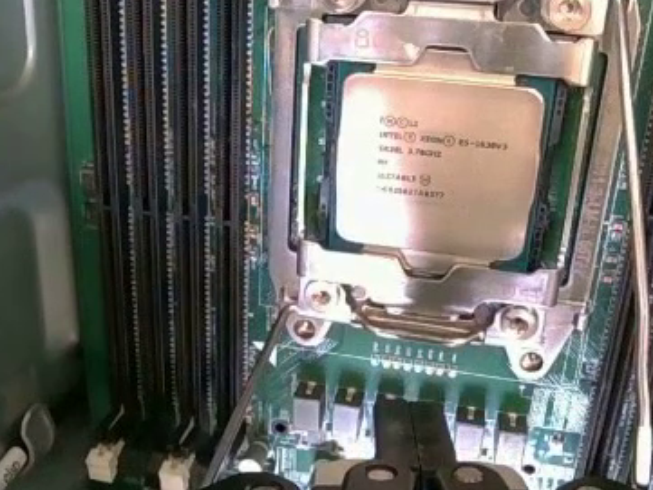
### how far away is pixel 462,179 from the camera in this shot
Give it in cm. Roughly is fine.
15 centimetres from the camera.

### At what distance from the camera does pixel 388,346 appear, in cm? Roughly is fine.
I'd estimate 18 centimetres.

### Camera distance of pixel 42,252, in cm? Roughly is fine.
I'd estimate 19 centimetres.

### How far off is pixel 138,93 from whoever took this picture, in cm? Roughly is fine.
Pixel 138,93 sits about 17 centimetres away.

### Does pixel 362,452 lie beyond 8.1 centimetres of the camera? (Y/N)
Y

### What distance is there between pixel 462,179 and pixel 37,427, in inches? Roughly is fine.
They're about 5 inches apart.

